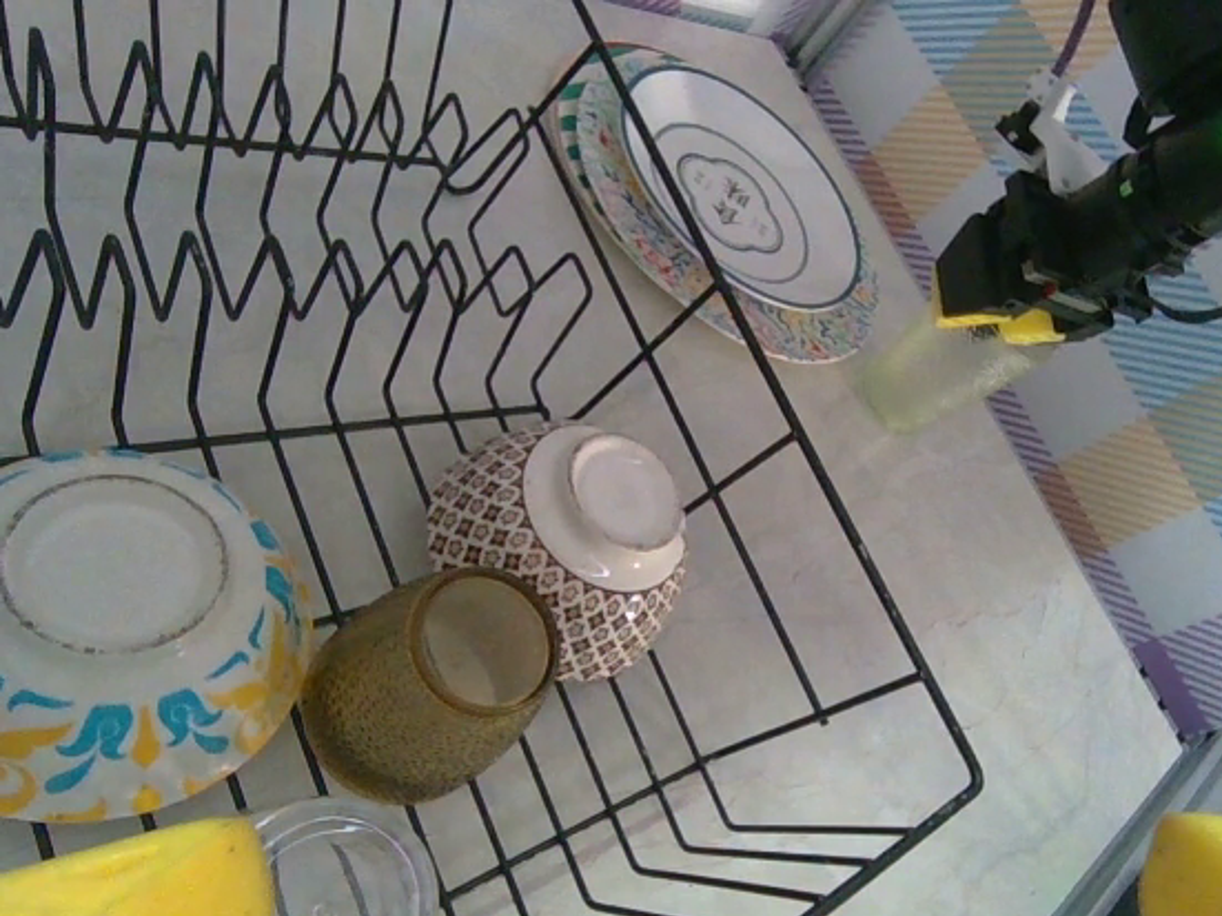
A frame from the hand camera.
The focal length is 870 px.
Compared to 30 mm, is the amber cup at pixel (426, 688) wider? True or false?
true

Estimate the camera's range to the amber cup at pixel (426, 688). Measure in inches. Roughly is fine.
Looks like 10 in.

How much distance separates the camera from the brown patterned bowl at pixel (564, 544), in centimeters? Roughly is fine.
Close to 33 cm.

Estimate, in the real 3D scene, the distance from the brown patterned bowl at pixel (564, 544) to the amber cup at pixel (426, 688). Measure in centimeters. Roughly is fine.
9 cm

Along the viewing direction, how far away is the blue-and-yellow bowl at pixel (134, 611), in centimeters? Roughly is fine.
About 23 cm from the camera.

